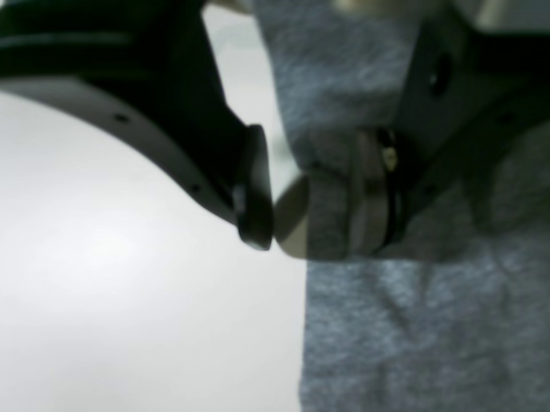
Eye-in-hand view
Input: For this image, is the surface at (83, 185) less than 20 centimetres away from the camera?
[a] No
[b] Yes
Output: [b] Yes
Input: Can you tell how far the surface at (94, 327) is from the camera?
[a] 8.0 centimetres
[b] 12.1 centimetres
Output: [b] 12.1 centimetres
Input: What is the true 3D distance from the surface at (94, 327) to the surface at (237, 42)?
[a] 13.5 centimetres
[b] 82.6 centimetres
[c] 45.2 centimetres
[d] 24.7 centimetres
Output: [a] 13.5 centimetres
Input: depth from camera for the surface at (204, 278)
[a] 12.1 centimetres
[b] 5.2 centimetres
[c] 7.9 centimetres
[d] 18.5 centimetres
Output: [a] 12.1 centimetres
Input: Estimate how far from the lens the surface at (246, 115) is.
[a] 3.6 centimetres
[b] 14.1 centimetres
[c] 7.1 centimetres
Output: [b] 14.1 centimetres
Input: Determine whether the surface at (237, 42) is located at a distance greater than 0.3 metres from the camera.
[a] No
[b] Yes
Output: [a] No
